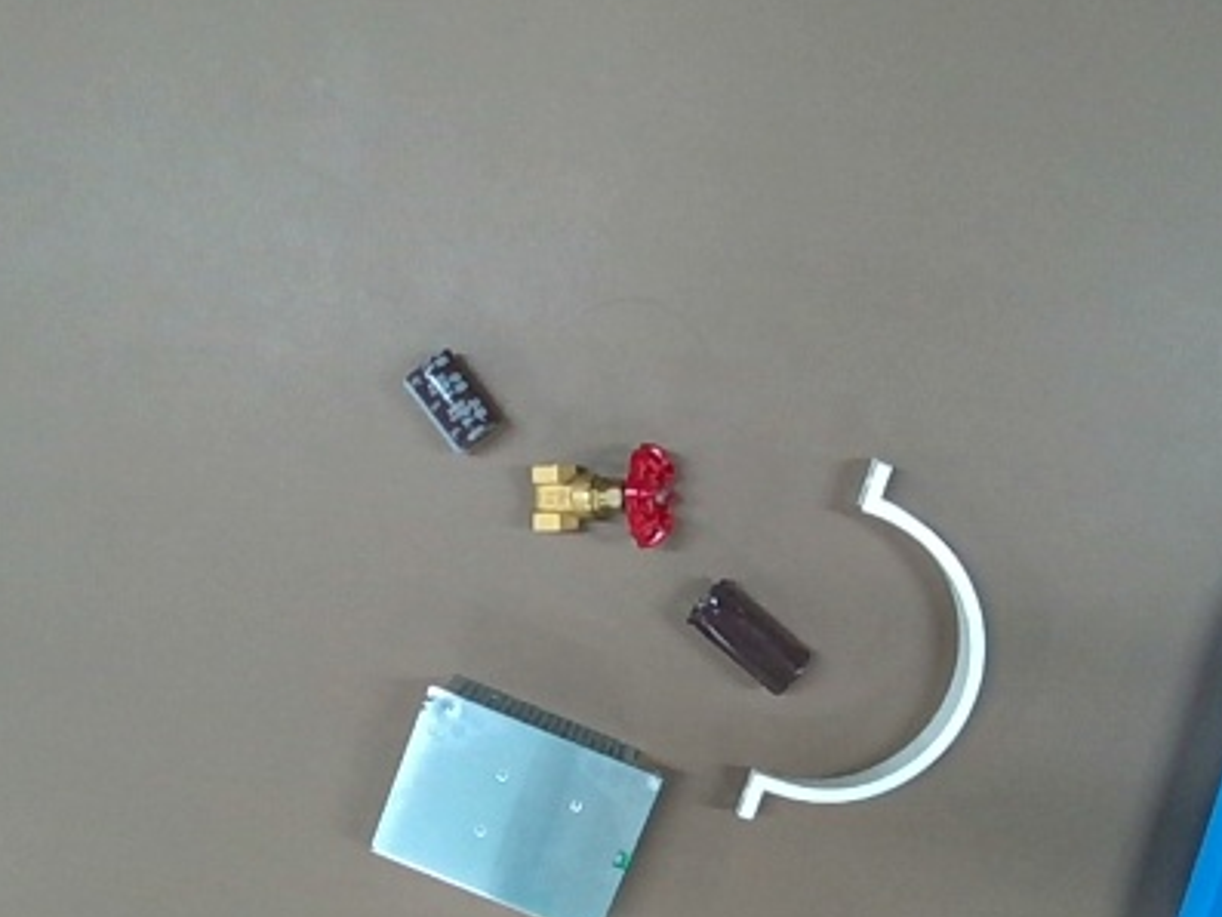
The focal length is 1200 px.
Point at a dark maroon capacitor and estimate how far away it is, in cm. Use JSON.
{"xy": [737, 623], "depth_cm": 61.4}
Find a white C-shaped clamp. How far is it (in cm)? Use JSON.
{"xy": [866, 783], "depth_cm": 62.1}
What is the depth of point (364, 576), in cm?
65.1
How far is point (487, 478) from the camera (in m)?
0.64
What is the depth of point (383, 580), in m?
0.65
